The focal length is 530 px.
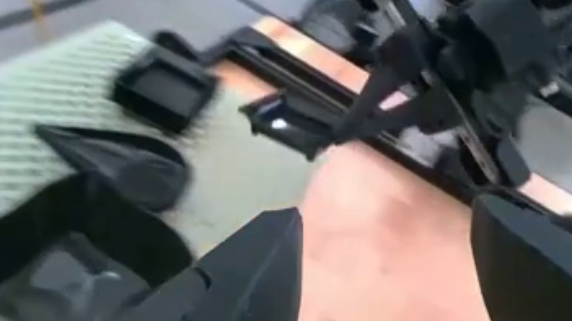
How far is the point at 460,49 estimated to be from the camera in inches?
12.37

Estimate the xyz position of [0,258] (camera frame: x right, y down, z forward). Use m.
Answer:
(-0.141, 0.048, 0.278)

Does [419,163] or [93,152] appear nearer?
[93,152]

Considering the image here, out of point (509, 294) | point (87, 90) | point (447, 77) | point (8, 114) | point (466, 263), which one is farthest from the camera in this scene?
point (466, 263)

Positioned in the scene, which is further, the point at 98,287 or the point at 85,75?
the point at 85,75

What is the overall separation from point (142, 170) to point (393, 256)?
0.353 meters

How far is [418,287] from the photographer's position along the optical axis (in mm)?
579

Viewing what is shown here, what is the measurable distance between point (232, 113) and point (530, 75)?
241 mm

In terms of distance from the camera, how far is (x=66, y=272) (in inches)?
11.68

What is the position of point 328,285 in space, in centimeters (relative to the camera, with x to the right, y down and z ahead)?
(4.4, 12.6, 54.2)

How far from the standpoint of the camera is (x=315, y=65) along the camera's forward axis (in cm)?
82.6

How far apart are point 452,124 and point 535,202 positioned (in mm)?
466

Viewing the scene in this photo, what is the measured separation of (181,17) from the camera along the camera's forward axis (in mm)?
2431

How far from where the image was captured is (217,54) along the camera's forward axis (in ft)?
2.467

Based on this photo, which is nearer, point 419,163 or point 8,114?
point 8,114

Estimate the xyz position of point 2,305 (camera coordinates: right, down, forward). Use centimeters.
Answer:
(-13.8, 7.0, 27.6)

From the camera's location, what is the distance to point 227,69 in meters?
0.754

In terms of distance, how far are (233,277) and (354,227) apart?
1.809 feet

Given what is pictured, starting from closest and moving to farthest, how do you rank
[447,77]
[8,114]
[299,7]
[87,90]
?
[447,77]
[8,114]
[87,90]
[299,7]

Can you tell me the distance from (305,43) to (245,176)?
523 mm

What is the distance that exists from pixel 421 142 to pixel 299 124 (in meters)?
0.448

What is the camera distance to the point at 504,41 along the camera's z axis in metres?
0.284

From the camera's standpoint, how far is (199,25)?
243.5 cm
